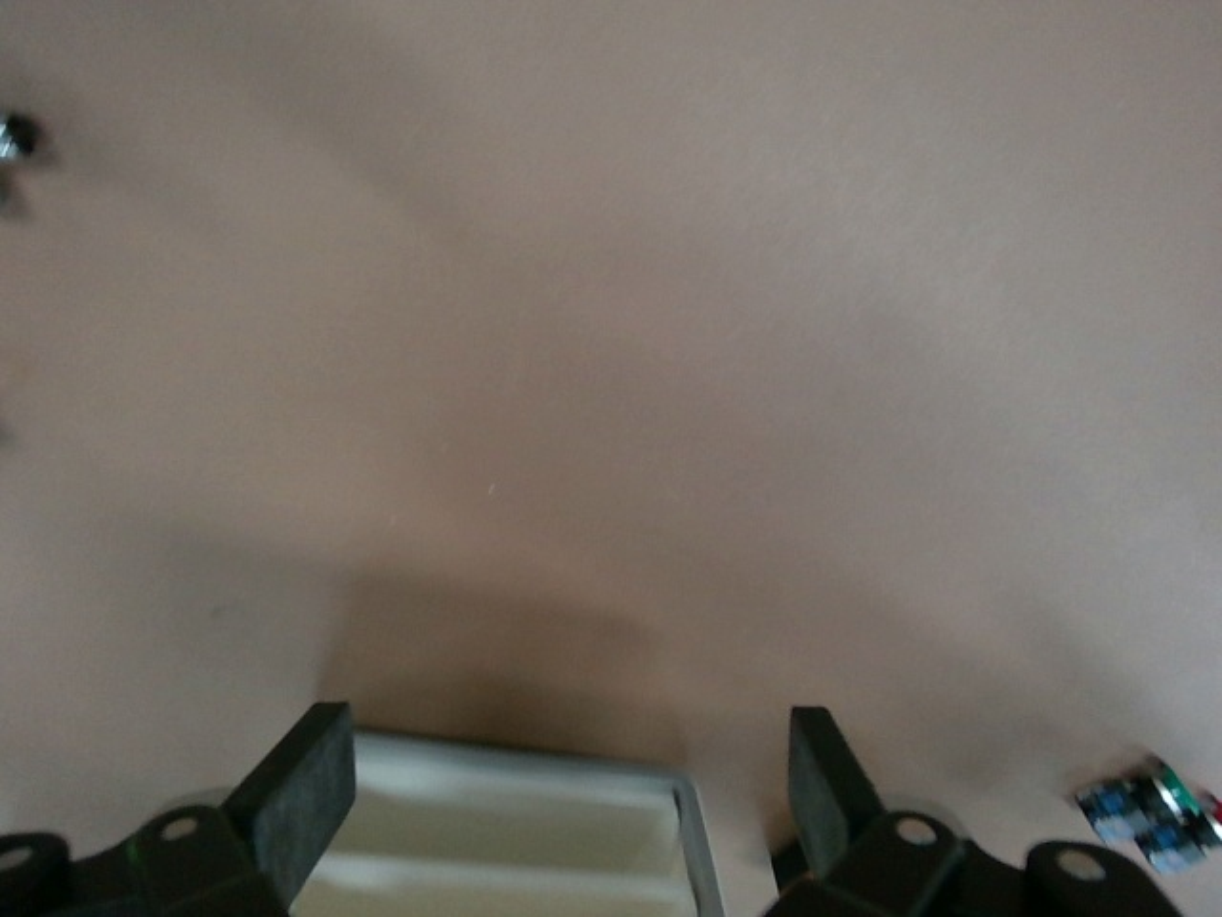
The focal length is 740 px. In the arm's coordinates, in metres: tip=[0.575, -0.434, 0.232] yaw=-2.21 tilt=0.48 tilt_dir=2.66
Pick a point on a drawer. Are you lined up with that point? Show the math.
Drawer: at (535, 831)
Where the gripper would land: (553, 339)
Gap right in the image ≈ -0.040 m
Gap up in the image ≈ -0.379 m
Image right, in the arm's axes = (cos(yaw), sin(yaw)) = (cos(-2.21), sin(-2.21)) = (-0.597, -0.803)
Image up, in the arm's axes = (-sin(yaw), cos(yaw)) = (0.803, -0.597)
Move = gap right × image right + gap up × image up = -0.040 × (-0.597, -0.803) + (-0.379) × (0.803, -0.597) = (-0.280, 0.258) m
Goal = tip + move = (0.575, -0.434) + (-0.280, 0.258) = (0.295, -0.176) m
Distance to move = √((-0.280)² + 0.258²) = 0.381 m
Lined up (within 0.02 m)? 0.381 ≥ 0.02, so no
